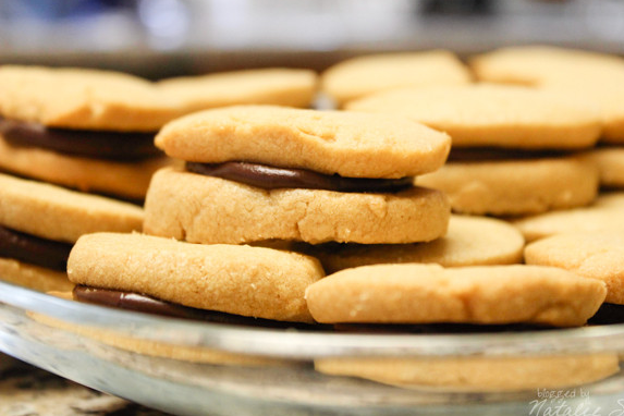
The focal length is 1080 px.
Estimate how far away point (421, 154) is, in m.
0.183
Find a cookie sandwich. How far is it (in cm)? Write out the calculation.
Position in the image: (296, 178)
Edges: (155, 178), (438, 167)
Size in pixels = √((438 − 155)² + (178 − 167)²) = 283 px
Actual size ≈ 4.8 cm
Distance = focal length × actual size / size in pixels = 1080 × 4.8 / 283 = 18.3 cm
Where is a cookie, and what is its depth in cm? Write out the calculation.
Position in the image: (288, 212)
Edges: (146, 206), (447, 219)
Size in pixels = √((447 − 146)² + (219 − 206)²) = 301 px
Actual size ≈ 5.1 cm
Distance = focal length × actual size / size in pixels = 1080 × 5.1 / 301 = 18.3 cm
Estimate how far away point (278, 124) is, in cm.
18.1
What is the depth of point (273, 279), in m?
0.173
